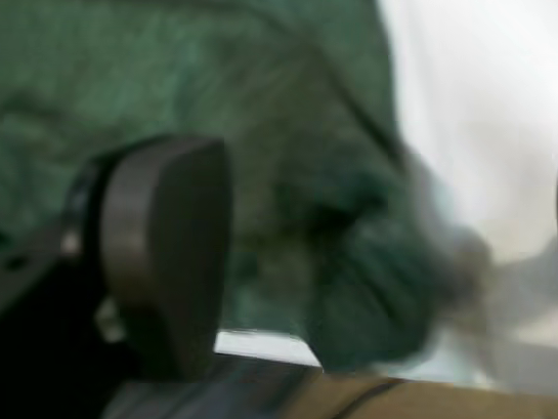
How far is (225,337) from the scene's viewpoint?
21.6 centimetres

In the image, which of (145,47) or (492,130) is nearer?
(492,130)

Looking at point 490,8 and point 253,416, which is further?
point 253,416

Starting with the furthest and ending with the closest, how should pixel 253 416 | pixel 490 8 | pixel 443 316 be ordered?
pixel 253 416 > pixel 443 316 > pixel 490 8

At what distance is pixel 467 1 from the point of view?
0.12 m

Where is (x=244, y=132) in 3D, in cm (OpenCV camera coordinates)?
(-0.9, -2.2, 16.5)

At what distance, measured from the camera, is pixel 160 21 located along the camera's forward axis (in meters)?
0.17

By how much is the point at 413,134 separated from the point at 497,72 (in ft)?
0.09

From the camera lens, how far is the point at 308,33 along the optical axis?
5.57 inches

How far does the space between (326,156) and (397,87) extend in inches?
1.12

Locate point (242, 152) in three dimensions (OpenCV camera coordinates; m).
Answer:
(-0.010, -0.016, 0.168)

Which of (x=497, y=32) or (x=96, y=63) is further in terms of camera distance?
(x=96, y=63)

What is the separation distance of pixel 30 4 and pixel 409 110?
4.97 inches

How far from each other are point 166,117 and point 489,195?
10.1 cm

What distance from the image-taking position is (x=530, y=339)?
0.461 ft

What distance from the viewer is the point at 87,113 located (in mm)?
198

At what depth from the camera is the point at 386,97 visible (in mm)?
136

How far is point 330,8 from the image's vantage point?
0.442 ft

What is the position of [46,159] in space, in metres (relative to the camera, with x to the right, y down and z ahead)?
(-0.075, -0.016, 0.206)

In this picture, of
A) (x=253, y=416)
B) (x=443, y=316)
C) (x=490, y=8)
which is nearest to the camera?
(x=490, y=8)

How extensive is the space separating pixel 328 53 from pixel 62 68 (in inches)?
3.84

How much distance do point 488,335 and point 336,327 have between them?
45 mm

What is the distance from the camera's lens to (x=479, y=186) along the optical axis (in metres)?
0.13
